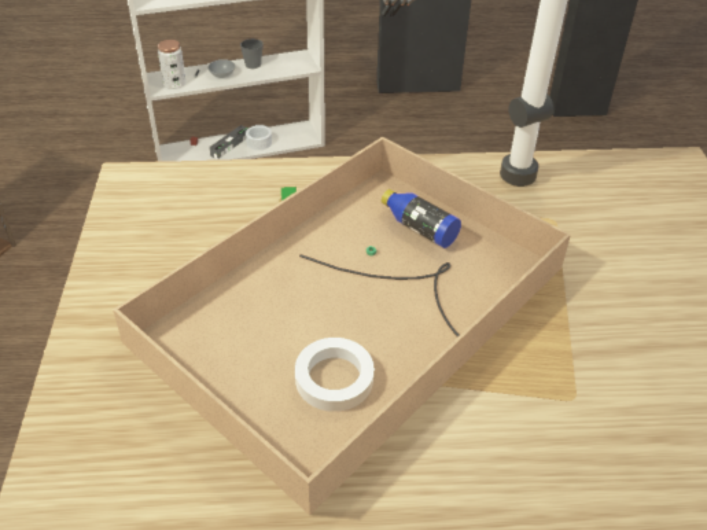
The z-distance from the camera to the spot at column 656, row 376 is 3.7 feet.
The bottle at pixel column 423, row 217 sits 4.3 feet from the camera.
From where the picture was taken, the spot at column 551, row 238 is about 4.2 feet away.
Seen from the camera, the spot at column 284, row 140 lies at a depth of 9.4 feet.
